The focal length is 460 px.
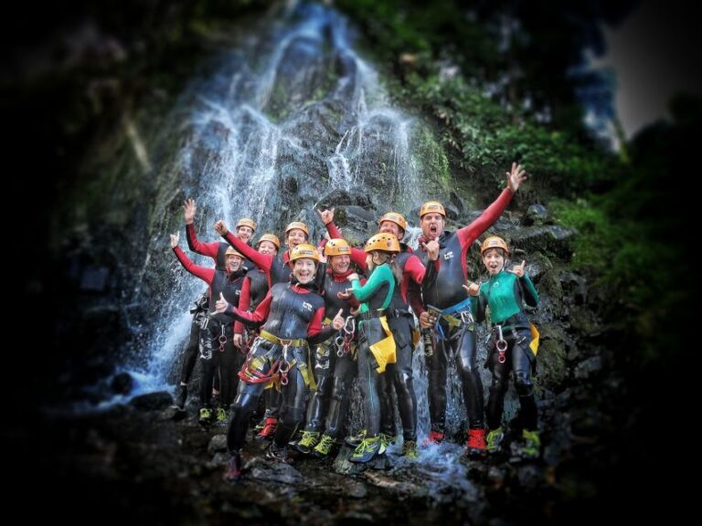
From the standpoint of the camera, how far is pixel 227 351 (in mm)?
7527

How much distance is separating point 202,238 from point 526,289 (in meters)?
5.94

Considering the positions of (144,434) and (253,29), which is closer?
(144,434)

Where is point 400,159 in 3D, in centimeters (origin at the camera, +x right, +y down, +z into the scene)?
(98, -203, 897)

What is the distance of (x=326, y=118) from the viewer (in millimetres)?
9742

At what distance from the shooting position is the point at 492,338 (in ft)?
21.5

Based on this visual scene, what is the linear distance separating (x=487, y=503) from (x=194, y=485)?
3.49 meters

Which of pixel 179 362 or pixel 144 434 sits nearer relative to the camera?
pixel 144 434

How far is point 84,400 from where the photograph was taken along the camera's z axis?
7.15 m

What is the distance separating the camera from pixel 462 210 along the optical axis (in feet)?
27.1

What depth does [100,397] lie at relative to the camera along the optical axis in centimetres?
735

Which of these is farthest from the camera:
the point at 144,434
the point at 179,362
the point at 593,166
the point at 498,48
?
the point at 498,48

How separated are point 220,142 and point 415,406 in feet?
24.5

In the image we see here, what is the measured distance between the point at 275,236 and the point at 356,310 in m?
2.02

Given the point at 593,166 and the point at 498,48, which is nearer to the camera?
the point at 593,166

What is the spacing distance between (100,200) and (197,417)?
7.36 metres

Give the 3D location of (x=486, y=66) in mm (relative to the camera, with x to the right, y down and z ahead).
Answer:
(4908, -7122, 16547)

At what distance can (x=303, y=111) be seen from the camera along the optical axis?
10.4 metres

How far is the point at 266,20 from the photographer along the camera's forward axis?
64.4ft

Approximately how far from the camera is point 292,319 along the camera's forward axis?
6.28 meters

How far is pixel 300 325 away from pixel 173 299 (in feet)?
11.5

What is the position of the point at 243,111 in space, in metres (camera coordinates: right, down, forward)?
(-2.85, -4.01, 12.13)

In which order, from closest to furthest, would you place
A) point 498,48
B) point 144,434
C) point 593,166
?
point 144,434 < point 593,166 < point 498,48
